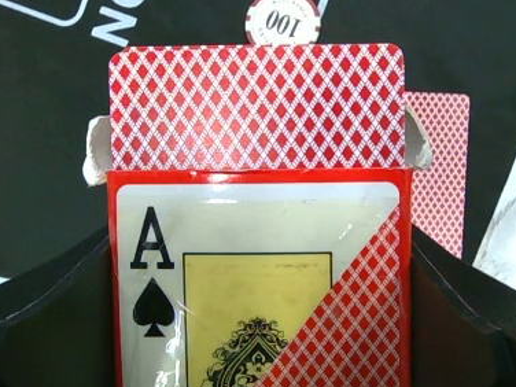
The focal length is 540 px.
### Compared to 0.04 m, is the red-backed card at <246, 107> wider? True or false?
false

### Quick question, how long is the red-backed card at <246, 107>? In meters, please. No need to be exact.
approx. 0.06 m

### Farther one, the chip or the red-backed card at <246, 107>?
the chip

